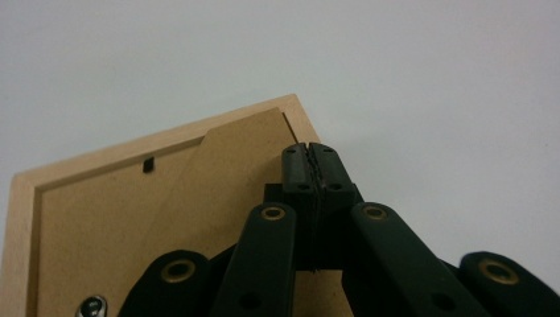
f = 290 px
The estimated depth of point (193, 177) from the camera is 12.3 cm.
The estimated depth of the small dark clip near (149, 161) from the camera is 13.3 cm.
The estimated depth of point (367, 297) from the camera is 6.5 cm.
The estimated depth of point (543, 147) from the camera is 14.9 cm.
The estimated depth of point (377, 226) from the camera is 6.9 cm.
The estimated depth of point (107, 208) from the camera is 11.8 cm.
